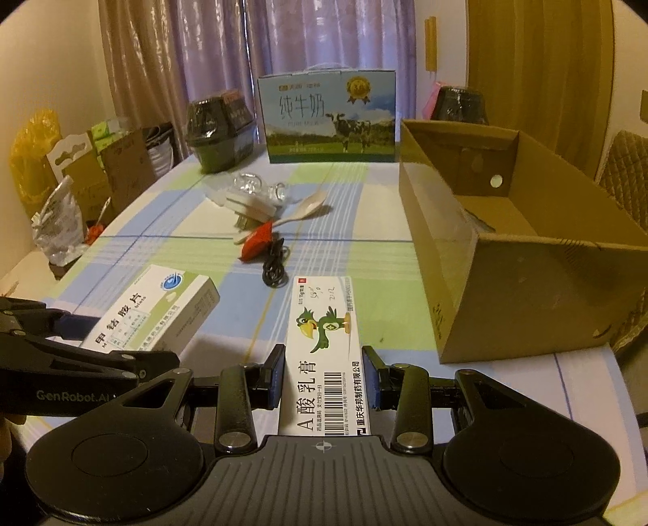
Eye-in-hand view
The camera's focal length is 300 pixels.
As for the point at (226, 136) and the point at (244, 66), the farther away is the point at (244, 66).
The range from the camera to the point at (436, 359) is 244 mm.
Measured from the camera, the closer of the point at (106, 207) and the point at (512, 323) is the point at (512, 323).
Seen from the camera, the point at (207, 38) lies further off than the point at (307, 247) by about 675 mm.
